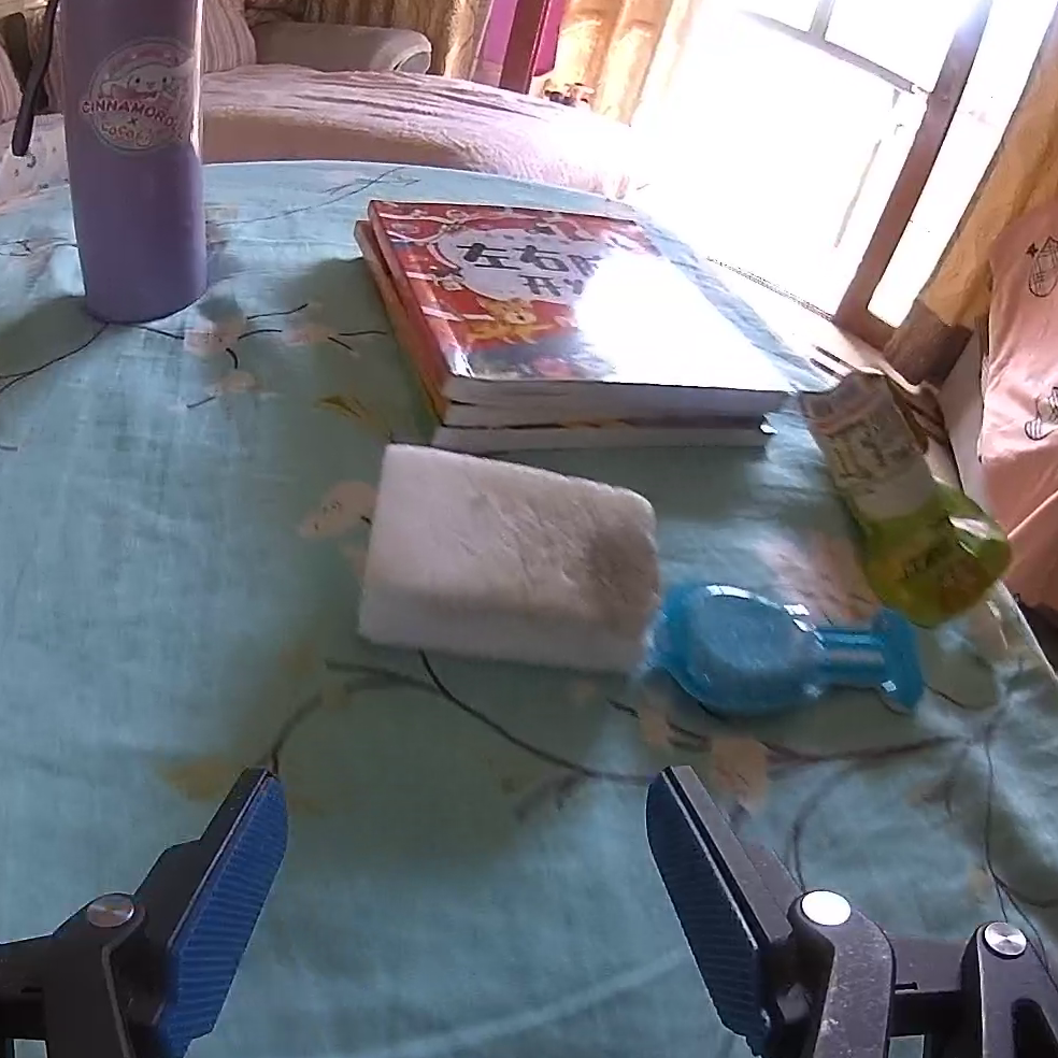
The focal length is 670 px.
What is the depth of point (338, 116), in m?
1.012
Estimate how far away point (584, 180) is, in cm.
123.3
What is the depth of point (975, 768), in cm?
17.6
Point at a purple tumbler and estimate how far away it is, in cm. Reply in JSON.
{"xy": [148, 223], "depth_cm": 23.0}
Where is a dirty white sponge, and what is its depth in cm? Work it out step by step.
Location: (489, 557)
Endpoints: (371, 540), (658, 587)
Apparent size = √((658 − 371)² + (587 − 540)²) = 291 px
Physical size ≈ 7.3 cm
Distance = focal length × physical size ÷ apparent size = 670 × 7.3 ÷ 291 = 16.8 cm
